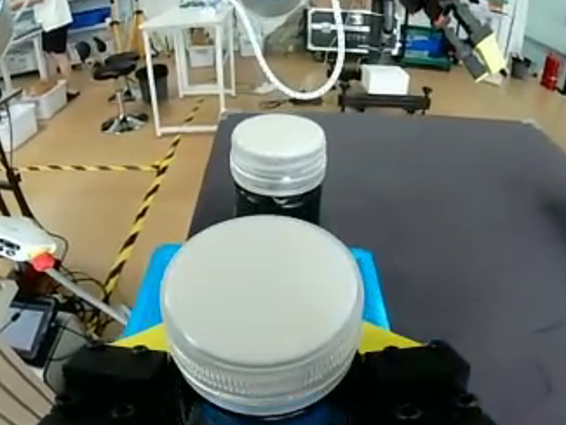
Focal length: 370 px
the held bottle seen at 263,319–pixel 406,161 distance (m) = 0.50
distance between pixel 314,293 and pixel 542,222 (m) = 0.48
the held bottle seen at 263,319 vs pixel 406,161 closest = held bottle seen at 263,319
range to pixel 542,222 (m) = 0.41
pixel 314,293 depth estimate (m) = 0.07
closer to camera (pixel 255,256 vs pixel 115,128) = pixel 255,256
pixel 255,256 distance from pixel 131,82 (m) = 2.92
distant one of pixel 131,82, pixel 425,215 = pixel 131,82
